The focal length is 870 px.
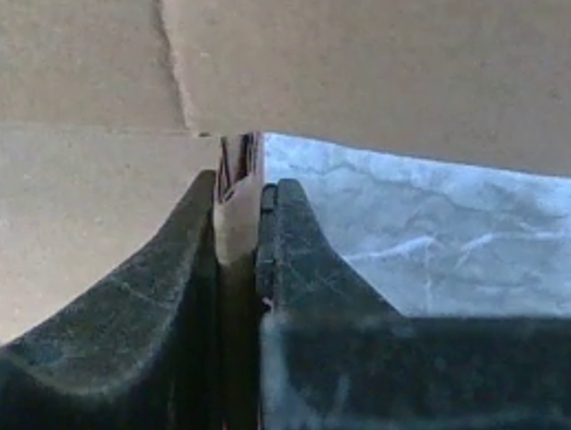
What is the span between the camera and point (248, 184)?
5.07 inches

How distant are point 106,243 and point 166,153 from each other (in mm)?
22

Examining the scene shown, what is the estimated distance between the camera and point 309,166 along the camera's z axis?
220mm

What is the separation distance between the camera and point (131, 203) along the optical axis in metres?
0.164

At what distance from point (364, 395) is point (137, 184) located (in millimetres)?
130

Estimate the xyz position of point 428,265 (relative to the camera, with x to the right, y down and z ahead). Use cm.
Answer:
(3.5, 1.2, 21.5)

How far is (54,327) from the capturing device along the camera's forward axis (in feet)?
0.278

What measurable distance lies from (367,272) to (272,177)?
0.112ft

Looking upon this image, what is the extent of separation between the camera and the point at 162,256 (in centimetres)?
10.3

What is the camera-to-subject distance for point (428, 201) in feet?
0.690

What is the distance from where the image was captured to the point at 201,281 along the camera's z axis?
0.098 m

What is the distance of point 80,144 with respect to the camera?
160 millimetres

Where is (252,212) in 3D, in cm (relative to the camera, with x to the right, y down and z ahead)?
(-0.5, -0.1, 12.0)

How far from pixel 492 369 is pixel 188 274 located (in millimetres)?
61

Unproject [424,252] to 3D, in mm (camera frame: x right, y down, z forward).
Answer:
(34, 9, 214)

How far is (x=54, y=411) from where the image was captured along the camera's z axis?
0.042 metres

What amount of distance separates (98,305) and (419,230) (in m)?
0.134
